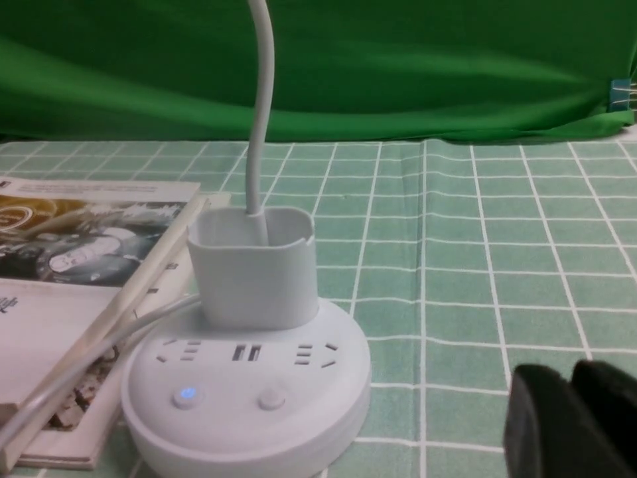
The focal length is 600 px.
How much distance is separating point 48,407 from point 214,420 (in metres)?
0.095

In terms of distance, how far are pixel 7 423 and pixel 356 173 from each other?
1.240 ft

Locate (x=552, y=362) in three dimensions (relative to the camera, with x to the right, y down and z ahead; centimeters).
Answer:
(13.8, 7.3, 35.1)

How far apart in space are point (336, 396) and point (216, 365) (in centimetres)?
6.8

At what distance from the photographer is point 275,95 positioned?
25.65 inches

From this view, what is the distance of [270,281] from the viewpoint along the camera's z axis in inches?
12.88

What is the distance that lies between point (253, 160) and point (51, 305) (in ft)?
0.519

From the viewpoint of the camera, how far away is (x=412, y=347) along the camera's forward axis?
370mm

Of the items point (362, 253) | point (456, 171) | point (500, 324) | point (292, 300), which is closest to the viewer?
point (292, 300)

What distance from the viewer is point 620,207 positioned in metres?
0.494

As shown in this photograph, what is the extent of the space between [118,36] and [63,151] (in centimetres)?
13.9

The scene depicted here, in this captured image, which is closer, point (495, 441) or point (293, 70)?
point (495, 441)

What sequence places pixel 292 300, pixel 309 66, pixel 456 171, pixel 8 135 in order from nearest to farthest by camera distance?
pixel 292 300 < pixel 456 171 < pixel 309 66 < pixel 8 135

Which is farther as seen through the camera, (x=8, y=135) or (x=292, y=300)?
(x=8, y=135)

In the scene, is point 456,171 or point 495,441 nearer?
point 495,441

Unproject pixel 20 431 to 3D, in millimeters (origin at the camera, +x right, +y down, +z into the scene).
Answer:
(-147, 95, 303)

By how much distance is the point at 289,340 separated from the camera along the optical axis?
1.100ft

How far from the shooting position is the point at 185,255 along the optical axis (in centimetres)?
46.5

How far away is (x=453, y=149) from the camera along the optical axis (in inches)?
24.06

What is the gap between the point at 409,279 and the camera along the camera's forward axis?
0.432 m

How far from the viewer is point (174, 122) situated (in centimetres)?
67.2

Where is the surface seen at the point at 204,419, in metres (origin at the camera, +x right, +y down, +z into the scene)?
(-0.055, 0.087, 0.291)

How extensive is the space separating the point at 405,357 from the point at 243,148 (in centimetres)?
36.4
